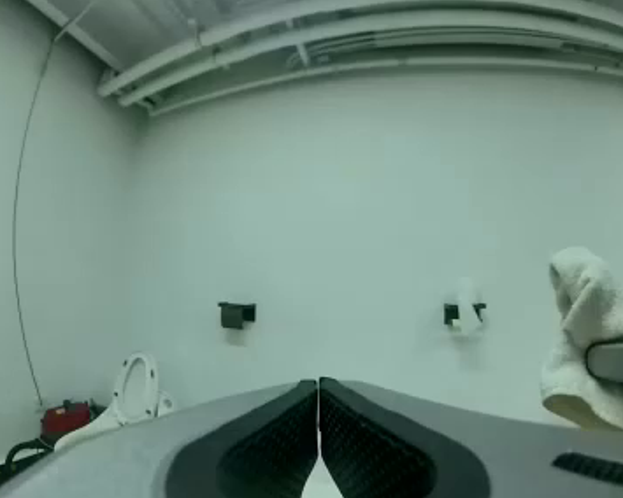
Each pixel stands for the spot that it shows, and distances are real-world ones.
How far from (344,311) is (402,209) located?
1.909 ft

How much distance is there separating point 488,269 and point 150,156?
2.322 meters

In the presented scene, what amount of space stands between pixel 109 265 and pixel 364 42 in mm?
2221

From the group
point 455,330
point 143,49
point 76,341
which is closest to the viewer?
point 455,330

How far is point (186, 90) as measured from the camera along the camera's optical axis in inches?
72.07

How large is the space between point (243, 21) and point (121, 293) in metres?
1.898

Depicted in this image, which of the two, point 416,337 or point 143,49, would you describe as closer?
point 416,337

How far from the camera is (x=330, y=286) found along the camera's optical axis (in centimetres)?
130.8

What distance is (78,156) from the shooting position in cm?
135.8

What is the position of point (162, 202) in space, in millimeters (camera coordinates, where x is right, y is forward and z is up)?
(-1028, 1670, 323)

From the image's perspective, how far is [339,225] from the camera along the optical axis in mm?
1343

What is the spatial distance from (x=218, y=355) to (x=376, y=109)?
1669 millimetres

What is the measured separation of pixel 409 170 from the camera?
1.294m

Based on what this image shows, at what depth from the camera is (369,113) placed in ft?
4.578

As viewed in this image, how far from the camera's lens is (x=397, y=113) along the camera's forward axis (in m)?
1.355

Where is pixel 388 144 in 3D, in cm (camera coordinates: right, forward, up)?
(41.5, 134.1, 56.2)

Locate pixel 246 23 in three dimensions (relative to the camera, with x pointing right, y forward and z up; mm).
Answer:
(-336, 1116, 1181)

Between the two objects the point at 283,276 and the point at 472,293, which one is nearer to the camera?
the point at 472,293

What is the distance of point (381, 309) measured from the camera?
1231 millimetres

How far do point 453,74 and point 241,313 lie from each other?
182.9cm

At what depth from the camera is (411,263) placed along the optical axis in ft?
4.029

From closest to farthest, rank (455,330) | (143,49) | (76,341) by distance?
(455,330), (76,341), (143,49)
